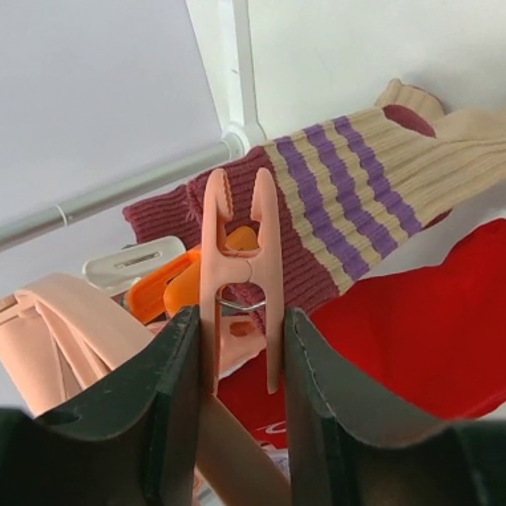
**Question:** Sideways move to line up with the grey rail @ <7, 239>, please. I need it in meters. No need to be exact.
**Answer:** Left by 0.22 m

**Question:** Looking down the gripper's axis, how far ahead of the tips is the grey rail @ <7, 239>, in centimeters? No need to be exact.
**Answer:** Around 24 cm

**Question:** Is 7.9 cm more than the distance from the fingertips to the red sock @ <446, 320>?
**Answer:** No

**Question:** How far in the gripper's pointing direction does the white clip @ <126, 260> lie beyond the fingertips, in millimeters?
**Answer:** Around 73 mm

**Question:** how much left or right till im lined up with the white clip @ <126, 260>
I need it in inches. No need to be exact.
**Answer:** Left by 2 in

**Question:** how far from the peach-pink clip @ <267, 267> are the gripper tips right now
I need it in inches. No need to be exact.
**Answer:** Around 1 in

